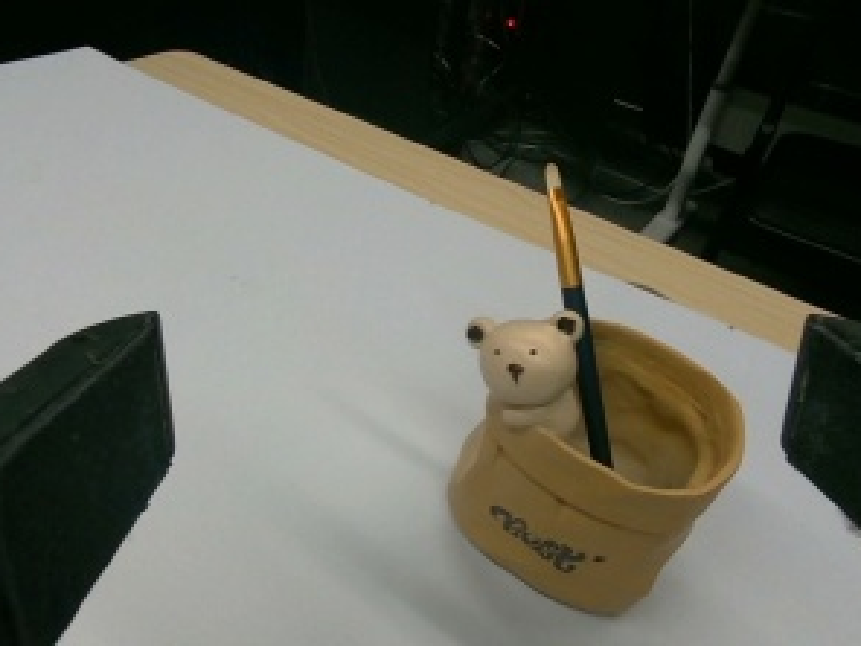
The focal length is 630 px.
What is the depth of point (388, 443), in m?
0.272
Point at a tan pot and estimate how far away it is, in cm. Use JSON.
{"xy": [583, 525], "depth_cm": 18.9}
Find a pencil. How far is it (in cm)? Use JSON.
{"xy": [559, 219], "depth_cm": 22.0}
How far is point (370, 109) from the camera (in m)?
1.670
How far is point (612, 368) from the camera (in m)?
0.230
